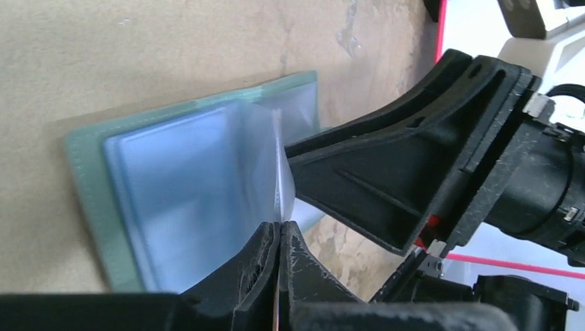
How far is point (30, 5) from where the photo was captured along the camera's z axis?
126 millimetres

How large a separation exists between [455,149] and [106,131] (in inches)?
5.90

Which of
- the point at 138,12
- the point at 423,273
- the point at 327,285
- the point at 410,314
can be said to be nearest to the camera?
the point at 410,314

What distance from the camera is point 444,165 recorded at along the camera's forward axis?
171 mm

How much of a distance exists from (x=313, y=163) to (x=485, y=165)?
3.26 inches

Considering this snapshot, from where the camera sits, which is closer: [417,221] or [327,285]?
[327,285]

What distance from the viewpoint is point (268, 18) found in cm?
21.7

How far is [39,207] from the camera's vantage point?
0.133m

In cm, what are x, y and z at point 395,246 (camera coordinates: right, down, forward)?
(5.2, 4.1, 18.5)

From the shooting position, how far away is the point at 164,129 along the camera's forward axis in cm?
16.7

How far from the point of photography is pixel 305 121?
24.8 cm

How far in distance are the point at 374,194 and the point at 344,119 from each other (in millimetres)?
118

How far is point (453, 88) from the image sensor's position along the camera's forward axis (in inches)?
6.65

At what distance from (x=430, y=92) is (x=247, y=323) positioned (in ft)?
0.579

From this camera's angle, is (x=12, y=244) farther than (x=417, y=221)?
No

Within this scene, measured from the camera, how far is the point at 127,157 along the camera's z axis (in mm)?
155

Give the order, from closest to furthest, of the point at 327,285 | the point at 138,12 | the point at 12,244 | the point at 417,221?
the point at 327,285, the point at 12,244, the point at 138,12, the point at 417,221

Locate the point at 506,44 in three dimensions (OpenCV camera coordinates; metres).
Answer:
(0.118, -0.067, 0.199)

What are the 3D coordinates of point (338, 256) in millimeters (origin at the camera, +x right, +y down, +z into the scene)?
(39, 76, 307)

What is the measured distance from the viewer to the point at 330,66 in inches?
10.71

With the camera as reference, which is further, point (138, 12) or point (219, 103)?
point (219, 103)

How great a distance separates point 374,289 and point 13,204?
32.4 centimetres

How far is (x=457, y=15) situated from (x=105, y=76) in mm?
370
